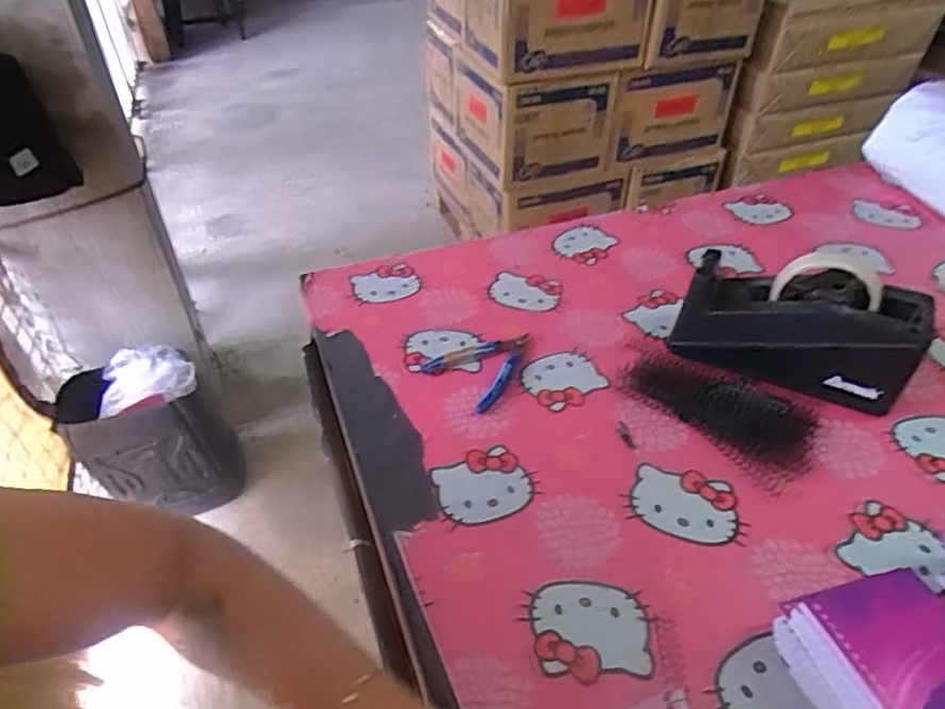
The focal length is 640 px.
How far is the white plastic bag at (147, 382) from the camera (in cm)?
136.6
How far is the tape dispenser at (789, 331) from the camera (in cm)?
59.1
